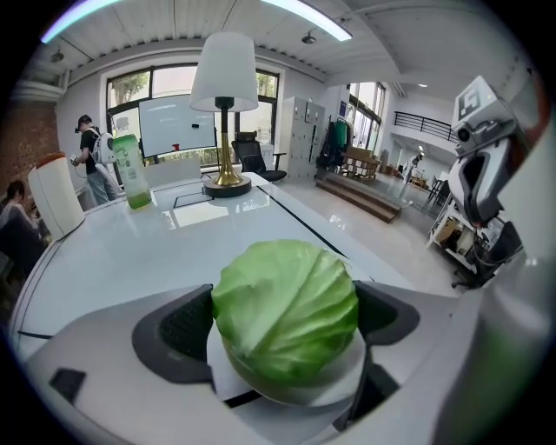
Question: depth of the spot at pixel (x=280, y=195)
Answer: The spot at pixel (x=280, y=195) lies at roughly 32.8 centimetres from the camera.

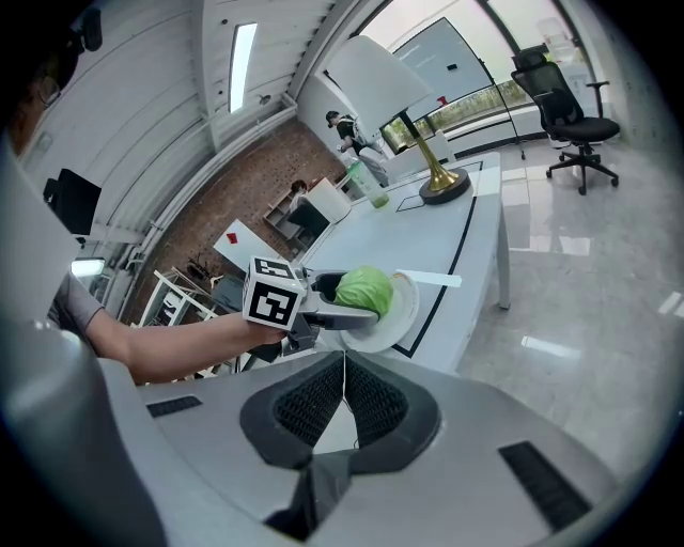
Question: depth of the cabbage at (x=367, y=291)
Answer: The cabbage at (x=367, y=291) lies at roughly 22.8 centimetres from the camera.

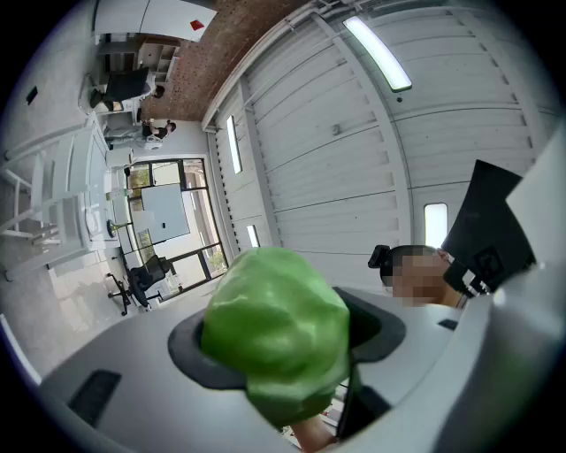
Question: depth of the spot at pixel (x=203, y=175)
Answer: The spot at pixel (x=203, y=175) lies at roughly 347.1 centimetres from the camera.

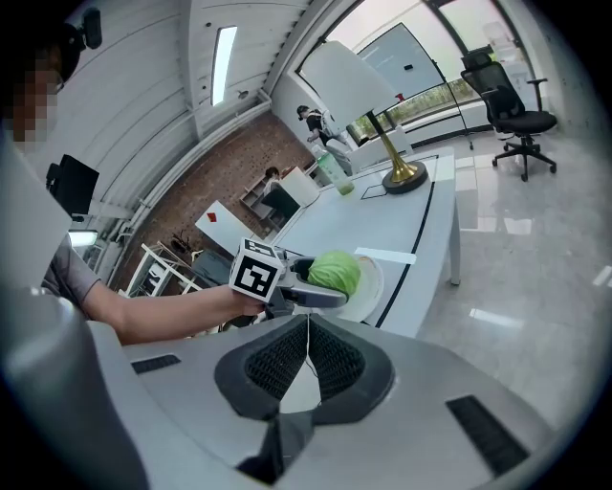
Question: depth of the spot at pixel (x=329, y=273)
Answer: The spot at pixel (x=329, y=273) lies at roughly 22.9 centimetres from the camera.

